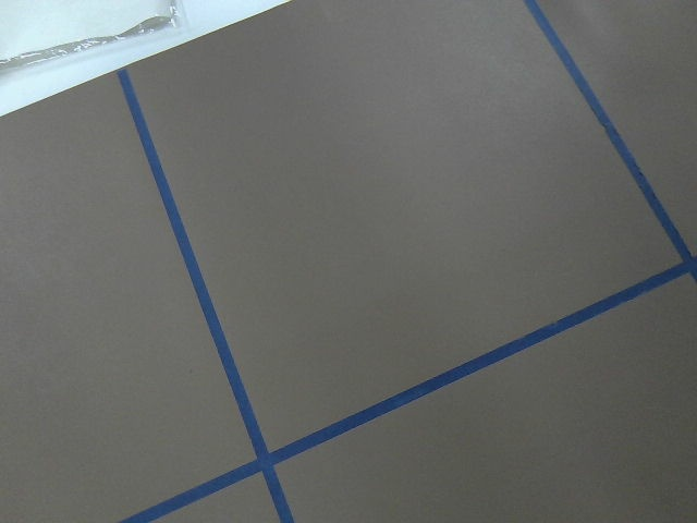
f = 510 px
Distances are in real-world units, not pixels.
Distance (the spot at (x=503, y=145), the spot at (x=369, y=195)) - 13.4 cm
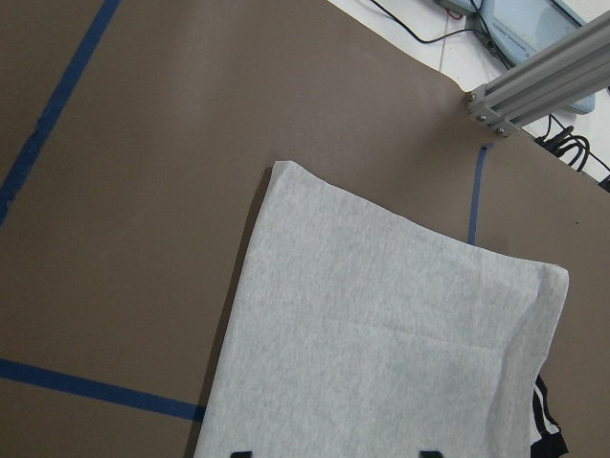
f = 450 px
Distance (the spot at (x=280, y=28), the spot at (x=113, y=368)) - 32.4 cm
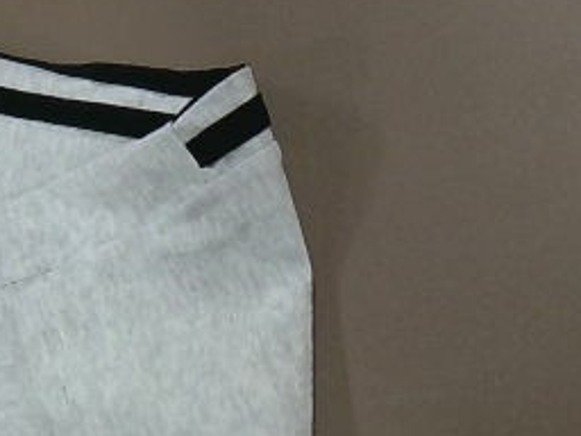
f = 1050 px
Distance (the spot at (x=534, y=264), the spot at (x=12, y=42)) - 24.1 cm
